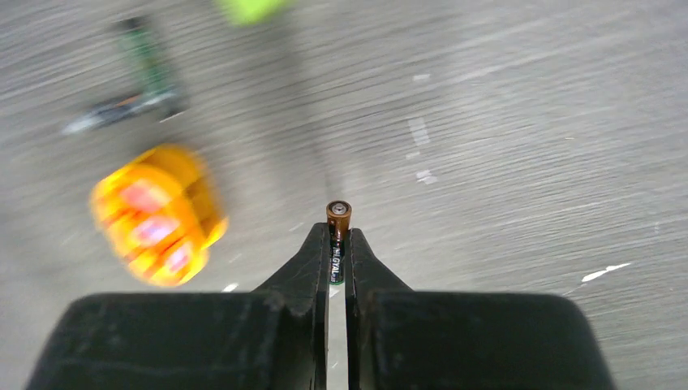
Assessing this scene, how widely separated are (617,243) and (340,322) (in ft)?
0.58

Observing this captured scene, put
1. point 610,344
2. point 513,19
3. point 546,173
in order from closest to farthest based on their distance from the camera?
point 513,19
point 546,173
point 610,344

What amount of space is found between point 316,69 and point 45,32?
12.4 centimetres

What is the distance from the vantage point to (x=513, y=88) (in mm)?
164

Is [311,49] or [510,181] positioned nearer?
[311,49]

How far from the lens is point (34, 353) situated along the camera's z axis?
0.26 m

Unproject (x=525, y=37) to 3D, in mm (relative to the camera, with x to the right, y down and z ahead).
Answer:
(80, -70, 154)

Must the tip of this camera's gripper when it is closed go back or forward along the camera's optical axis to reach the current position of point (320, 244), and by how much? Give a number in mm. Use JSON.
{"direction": "back", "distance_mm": 31}

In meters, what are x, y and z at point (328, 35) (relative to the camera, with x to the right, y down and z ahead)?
(-0.008, -0.072, 0.156)

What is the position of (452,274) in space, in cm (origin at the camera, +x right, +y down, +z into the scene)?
(6.5, 4.8, 21.5)

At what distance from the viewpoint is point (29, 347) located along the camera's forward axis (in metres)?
0.26

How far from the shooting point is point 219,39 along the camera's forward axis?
158mm

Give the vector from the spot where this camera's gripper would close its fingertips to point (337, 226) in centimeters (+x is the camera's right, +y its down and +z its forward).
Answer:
(0.0, -0.6, -1.7)

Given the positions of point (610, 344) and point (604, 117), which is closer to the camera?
point (604, 117)

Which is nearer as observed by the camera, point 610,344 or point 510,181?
point 510,181

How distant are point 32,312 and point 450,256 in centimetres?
28.3

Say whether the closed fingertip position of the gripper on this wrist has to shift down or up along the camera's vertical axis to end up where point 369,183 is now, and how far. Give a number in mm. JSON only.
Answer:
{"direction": "up", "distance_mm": 24}

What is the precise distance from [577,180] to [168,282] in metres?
0.22

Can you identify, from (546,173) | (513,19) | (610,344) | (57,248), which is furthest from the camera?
(610,344)

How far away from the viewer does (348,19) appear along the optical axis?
0.502 feet

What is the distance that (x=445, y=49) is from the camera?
157mm

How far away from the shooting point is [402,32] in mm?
155

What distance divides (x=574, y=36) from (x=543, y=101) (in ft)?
0.10

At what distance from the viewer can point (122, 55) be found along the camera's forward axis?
0.16m

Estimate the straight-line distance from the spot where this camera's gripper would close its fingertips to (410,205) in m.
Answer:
0.06

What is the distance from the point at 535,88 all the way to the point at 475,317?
0.16 meters

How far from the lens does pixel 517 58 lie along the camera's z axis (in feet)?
0.52
